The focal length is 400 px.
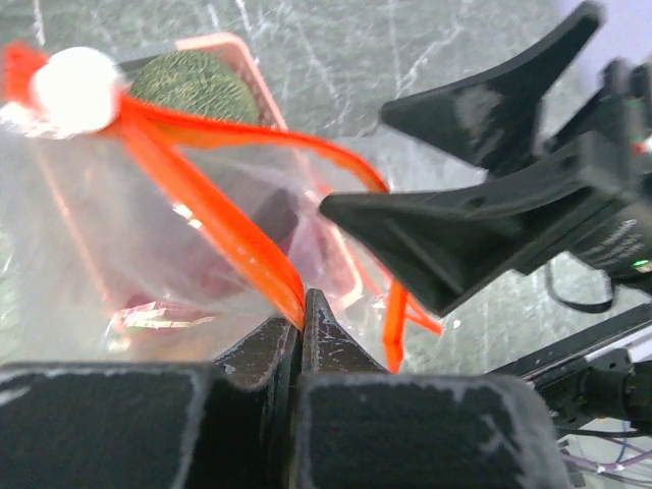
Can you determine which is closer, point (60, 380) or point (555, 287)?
point (60, 380)

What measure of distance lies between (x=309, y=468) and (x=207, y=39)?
43.3cm

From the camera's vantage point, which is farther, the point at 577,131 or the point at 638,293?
the point at 638,293

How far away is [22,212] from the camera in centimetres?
36.8

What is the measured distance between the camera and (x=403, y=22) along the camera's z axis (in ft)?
1.954

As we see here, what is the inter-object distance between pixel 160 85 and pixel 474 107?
0.246 m

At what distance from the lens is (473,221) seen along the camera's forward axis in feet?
0.530

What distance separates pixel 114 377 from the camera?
0.032m

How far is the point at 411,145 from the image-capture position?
0.550m

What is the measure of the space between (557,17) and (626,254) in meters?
0.771

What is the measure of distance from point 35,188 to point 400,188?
0.401 m

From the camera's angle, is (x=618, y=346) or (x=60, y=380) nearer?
(x=60, y=380)

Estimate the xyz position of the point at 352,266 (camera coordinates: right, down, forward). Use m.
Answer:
(0.027, 0.019, 0.391)

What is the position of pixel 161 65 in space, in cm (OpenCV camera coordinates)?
(-13.7, -15.2, 33.1)

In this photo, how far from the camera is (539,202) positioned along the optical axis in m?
0.131

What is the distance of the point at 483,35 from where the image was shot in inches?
25.71

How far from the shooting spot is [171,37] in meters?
0.461
